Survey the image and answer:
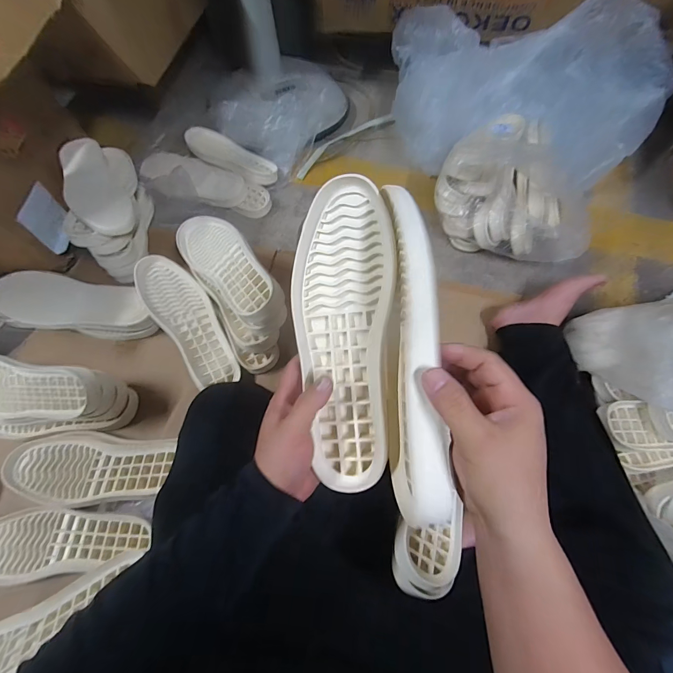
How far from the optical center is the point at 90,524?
1.653 feet

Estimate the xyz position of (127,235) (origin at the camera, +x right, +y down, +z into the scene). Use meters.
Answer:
(-0.397, -0.193, 0.651)

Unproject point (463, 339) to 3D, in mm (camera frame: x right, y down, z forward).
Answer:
(249, 6, 653)

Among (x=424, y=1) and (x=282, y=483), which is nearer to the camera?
(x=282, y=483)

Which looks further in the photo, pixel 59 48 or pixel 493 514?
pixel 59 48

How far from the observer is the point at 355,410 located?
311 mm

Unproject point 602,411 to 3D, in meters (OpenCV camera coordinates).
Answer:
(0.421, 0.118, 0.520)

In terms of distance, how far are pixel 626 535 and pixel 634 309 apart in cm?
32.9

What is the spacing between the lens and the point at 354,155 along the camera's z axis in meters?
0.862

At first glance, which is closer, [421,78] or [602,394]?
[602,394]

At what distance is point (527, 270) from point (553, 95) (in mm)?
445

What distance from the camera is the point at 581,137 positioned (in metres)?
0.744

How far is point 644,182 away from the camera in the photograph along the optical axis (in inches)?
31.09

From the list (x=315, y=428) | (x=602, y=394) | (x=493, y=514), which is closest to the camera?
(x=493, y=514)

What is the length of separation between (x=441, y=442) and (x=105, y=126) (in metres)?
1.152

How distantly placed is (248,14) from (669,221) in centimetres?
102.2

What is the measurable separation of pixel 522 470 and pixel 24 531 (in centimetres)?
66.0

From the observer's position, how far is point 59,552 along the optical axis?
491 mm

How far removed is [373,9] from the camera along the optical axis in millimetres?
800

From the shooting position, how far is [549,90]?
775mm

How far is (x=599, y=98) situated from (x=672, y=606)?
94.4 centimetres

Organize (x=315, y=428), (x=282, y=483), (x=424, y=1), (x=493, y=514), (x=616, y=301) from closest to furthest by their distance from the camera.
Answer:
(x=493, y=514)
(x=282, y=483)
(x=315, y=428)
(x=616, y=301)
(x=424, y=1)

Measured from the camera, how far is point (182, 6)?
0.784 m
